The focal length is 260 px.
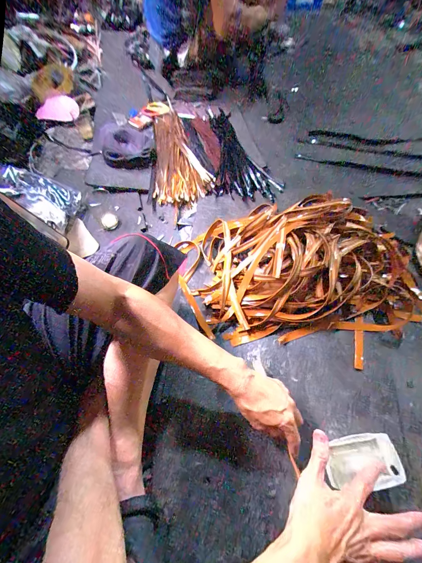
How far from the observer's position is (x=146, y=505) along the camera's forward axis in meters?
0.394

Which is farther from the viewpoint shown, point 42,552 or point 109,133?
point 109,133

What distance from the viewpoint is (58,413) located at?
1.208 feet

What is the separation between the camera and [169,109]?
115.2cm

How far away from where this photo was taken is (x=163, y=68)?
125.6 cm

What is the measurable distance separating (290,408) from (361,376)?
0.611ft

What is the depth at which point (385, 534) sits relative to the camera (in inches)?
11.81

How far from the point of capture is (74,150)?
964 mm

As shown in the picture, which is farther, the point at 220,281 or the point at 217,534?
the point at 220,281

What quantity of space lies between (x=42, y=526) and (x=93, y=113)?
1.248 meters

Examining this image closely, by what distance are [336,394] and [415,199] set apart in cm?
61.3

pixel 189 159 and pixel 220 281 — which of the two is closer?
pixel 220 281

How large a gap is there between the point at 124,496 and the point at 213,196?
2.441 feet

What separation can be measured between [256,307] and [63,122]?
3.619 feet

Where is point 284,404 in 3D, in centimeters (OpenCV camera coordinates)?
(11.2, 18.7, 38.9)

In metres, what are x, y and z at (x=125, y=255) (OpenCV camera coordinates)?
(-0.145, -0.045, 0.434)

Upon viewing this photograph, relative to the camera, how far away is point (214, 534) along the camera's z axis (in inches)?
14.85

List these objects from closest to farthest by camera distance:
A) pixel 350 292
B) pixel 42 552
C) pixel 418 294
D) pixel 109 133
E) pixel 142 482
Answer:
1. pixel 42 552
2. pixel 142 482
3. pixel 350 292
4. pixel 418 294
5. pixel 109 133

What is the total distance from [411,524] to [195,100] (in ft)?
4.865

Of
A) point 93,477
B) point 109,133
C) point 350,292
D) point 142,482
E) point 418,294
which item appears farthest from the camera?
point 109,133

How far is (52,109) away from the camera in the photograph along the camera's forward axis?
105.2 centimetres

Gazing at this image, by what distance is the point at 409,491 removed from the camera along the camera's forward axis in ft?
1.288

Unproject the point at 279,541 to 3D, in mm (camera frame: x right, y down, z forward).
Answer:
(74, 280, 275)
